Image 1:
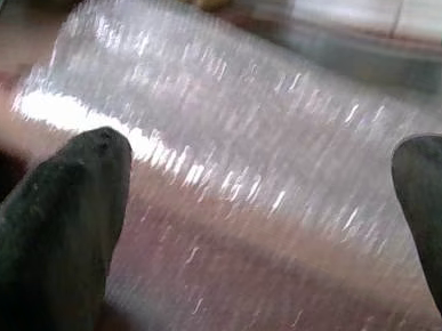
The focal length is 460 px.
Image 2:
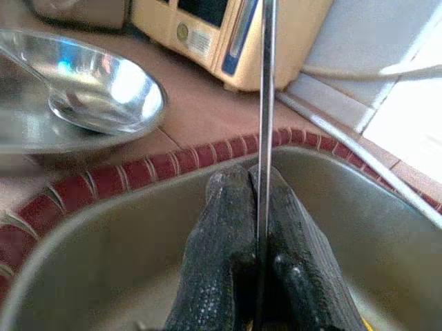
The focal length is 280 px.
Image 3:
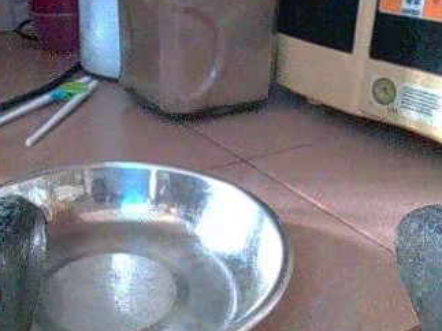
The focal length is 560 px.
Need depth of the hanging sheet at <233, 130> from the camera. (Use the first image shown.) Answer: approximately 13.5 inches
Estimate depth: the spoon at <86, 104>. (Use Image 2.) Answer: approximately 8.1 inches
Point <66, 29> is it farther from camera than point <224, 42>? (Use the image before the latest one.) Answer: yes
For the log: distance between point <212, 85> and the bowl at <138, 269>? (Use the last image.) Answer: approximately 8.3 inches
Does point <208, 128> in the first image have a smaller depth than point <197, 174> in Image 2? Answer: no
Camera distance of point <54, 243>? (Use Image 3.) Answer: approximately 11.1 inches
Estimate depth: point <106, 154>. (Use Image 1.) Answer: approximately 3.4 inches
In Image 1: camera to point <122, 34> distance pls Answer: approximately 18.3 inches
